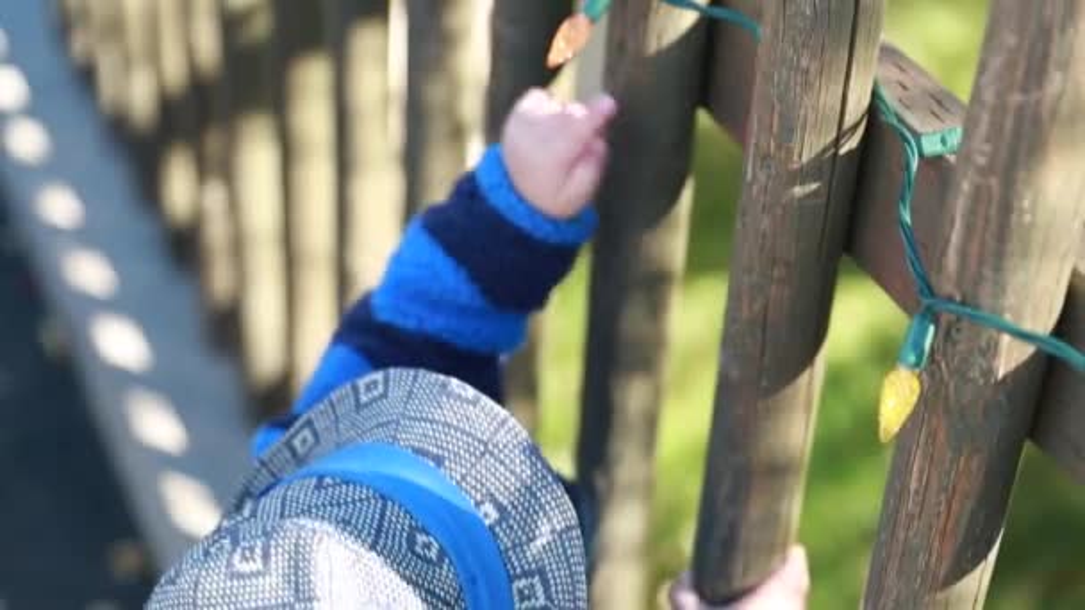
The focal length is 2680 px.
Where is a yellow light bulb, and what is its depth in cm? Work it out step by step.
Pixel: (896, 402)
Edges: (884, 441), (907, 370)
Span in pixels = sqrt((907 - 884)^2 + (441 - 370)^2) = 75 px
Physical span ≈ 3.8 cm
Depth = focal length * physical span / span in pixels = 2680 * 3.8 / 75 = 135.8 cm
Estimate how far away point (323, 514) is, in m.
1.401
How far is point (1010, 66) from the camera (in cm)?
126.9
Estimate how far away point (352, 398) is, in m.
1.550
